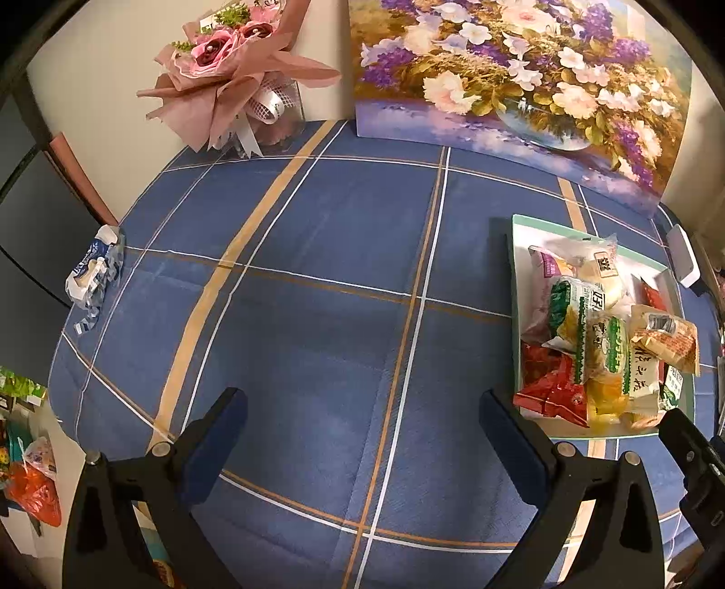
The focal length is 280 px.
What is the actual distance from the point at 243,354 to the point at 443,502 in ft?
0.736

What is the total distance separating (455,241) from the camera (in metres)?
0.289

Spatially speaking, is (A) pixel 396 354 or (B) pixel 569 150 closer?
(A) pixel 396 354

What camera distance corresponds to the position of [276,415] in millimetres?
222

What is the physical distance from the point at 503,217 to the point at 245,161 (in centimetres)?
43.5

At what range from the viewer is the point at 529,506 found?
15.9cm

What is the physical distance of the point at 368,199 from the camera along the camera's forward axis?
0.334 metres

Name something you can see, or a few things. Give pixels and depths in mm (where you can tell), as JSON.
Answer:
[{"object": "blue plaid tablecloth", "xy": [317, 272], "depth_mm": 287}, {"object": "pink wrapped bouquet", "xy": [236, 73]}]

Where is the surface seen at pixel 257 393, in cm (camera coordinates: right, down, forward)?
(-9.5, 7.5, 23.2)

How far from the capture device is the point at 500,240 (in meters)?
0.284

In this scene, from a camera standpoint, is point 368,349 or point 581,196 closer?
point 368,349

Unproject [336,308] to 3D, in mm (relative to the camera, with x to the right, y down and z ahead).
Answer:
(-23, -2, 265)

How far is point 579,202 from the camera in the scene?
30.8cm

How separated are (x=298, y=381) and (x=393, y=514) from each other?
0.459ft

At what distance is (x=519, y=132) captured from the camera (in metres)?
0.312

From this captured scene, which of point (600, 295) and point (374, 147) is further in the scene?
point (374, 147)

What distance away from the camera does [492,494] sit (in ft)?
0.562

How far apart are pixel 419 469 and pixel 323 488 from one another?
0.079 metres
